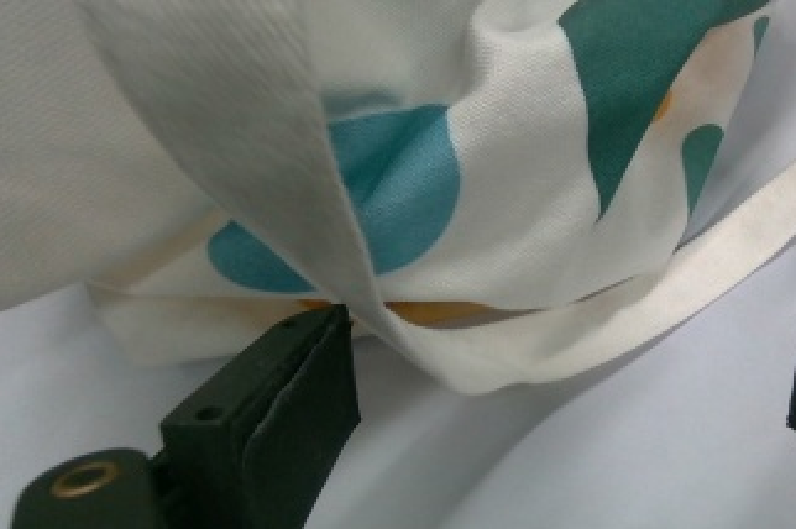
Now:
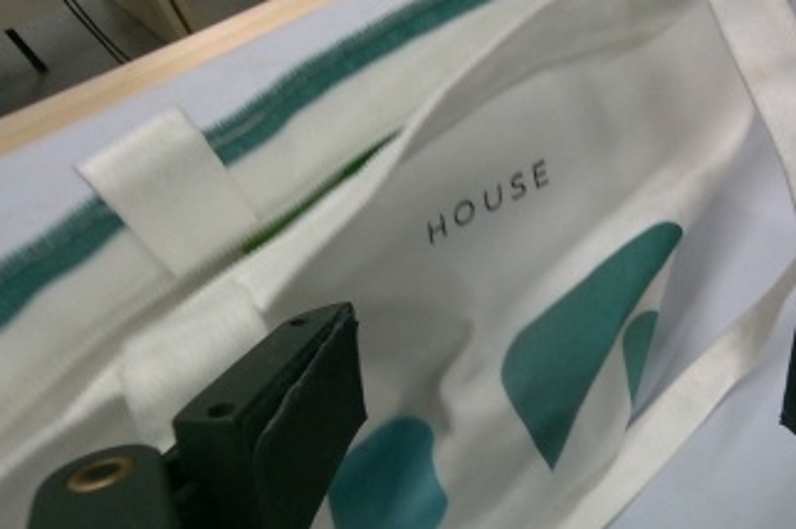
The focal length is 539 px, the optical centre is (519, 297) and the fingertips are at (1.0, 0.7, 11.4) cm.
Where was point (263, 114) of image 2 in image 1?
out of view
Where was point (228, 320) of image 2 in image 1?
out of view
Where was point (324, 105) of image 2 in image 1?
out of view
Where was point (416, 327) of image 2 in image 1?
out of view
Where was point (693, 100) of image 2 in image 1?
out of view
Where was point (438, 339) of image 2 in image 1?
out of view
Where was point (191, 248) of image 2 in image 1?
out of view
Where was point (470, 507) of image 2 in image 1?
[487, 226]
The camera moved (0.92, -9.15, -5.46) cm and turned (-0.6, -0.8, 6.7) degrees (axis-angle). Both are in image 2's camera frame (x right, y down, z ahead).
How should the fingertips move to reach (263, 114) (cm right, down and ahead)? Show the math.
Match in image 1: out of view, so can't triangulate
Depth: about 12.8 cm
Right of the camera = (x - centre x) * depth / focal length = (263 - 519) * 12.8 / 539 = -6.1 cm
Down from the camera = (y - centre y) * depth / focal length = (114 - 297) * 12.8 / 539 = -4.3 cm
Offset = (right, down, depth) - fingertips = (-6.1, -4.3, 12.8) - (1.0, 0.7, 11.4) = (-7.1, -5.0, 1.4) cm
If I closed now, would that point be between the fingertips? no
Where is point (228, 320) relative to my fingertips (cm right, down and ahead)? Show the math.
Match in image 1: out of view, so can't triangulate
Depth: about 10.1 cm
Right of the camera = (x - centre x) * depth / focal length = (228 - 519) * 10.1 / 539 = -5.5 cm
Down from the camera = (y - centre y) * depth / focal length = (320 - 297) * 10.1 / 539 = 0.4 cm
Offset = (right, down, depth) - fingertips = (-5.5, 0.4, 10.1) - (1.0, 0.7, 11.4) = (-6.5, -0.3, -1.3) cm
If I closed now, would that point be between the fingertips? no
